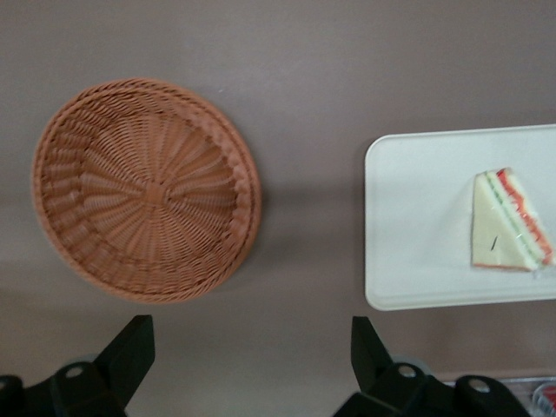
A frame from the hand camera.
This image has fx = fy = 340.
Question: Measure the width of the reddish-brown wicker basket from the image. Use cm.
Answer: 29 centimetres, roughly.

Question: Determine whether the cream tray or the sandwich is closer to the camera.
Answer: The sandwich is in front.

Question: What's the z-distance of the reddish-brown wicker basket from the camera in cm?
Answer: Roughly 47 centimetres from the viewpoint.

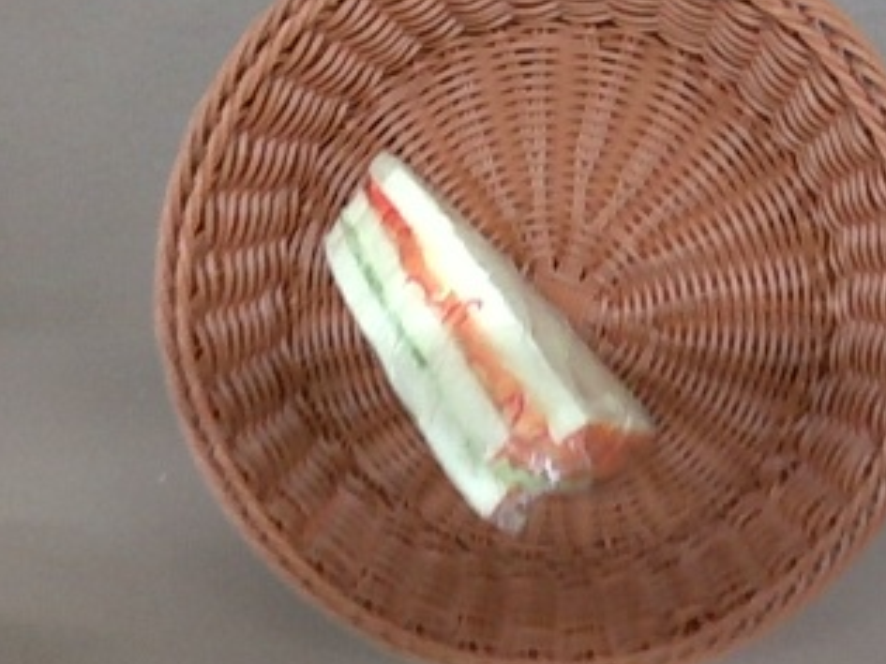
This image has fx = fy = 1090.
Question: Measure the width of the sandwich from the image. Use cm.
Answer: 6 centimetres, roughly.

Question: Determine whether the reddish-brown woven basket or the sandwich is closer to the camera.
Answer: The sandwich is in front.

